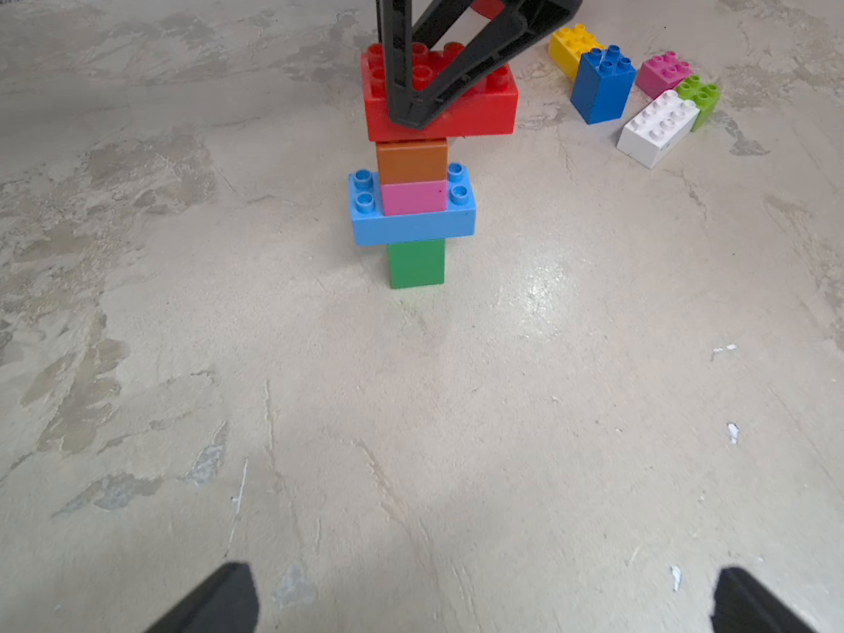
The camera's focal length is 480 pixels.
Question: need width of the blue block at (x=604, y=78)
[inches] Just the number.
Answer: 1.7

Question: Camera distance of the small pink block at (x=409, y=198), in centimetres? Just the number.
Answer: 22.9

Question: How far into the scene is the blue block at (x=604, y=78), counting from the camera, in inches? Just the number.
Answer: 13.9

